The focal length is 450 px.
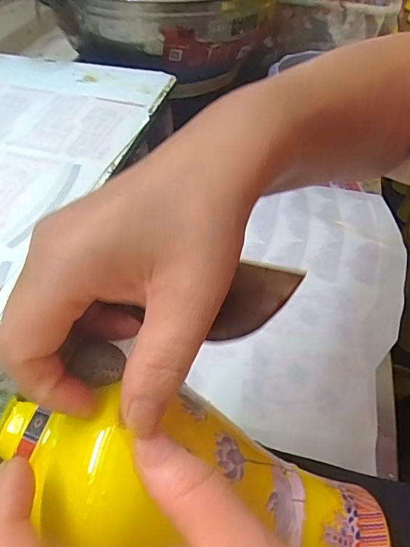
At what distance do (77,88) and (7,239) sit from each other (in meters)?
0.246

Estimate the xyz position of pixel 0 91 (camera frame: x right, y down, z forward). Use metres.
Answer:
(-0.224, -0.199, 0.480)

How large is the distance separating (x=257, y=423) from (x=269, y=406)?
19mm

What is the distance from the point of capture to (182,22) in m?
0.509

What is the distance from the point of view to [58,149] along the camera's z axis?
1.319 ft

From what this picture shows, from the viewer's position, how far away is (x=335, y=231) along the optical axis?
537mm

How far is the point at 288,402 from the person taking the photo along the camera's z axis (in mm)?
387

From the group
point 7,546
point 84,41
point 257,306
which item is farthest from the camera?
point 84,41

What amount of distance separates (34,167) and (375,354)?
35.3cm

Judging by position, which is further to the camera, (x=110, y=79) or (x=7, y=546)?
(x=110, y=79)

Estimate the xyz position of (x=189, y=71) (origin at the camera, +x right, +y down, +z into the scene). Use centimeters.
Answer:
(-2.1, -25.9, 57.0)

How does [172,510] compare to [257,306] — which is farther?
[257,306]

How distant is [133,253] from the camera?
0.160 metres

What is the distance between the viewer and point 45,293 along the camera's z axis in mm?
155

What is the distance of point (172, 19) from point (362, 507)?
502 mm

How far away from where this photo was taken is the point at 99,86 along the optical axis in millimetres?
488

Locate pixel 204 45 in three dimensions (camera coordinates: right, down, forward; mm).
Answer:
(-1, -277, 542)

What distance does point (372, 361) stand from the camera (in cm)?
42.0

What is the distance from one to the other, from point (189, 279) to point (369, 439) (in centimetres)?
28.2

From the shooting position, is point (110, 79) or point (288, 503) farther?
point (110, 79)

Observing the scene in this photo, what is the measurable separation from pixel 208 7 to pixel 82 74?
0.528 feet

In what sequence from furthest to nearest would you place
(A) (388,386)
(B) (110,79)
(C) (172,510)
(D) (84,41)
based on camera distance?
(D) (84,41), (B) (110,79), (A) (388,386), (C) (172,510)

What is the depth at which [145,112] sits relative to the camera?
1.471ft
